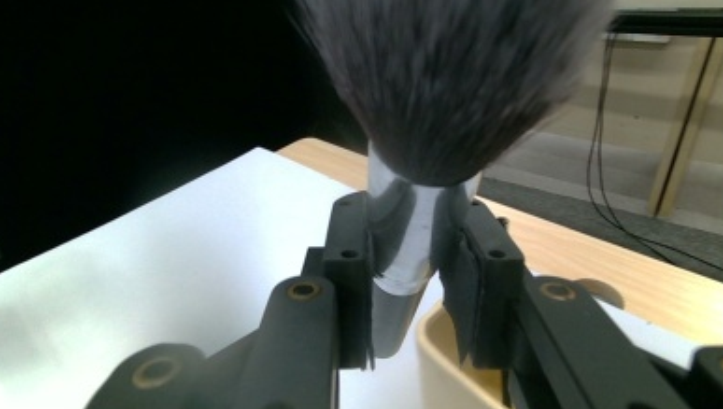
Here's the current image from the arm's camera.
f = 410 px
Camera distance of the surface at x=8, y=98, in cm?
The surface at x=8, y=98 sits about 78.5 centimetres away.
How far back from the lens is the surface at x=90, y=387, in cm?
The surface at x=90, y=387 sits about 35.4 centimetres away.
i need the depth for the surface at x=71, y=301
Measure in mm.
About 449 millimetres from the camera.
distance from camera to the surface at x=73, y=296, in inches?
That's 18.0 inches.
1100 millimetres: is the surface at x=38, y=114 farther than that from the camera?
no
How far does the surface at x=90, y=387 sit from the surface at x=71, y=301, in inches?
It's about 5.4 inches.
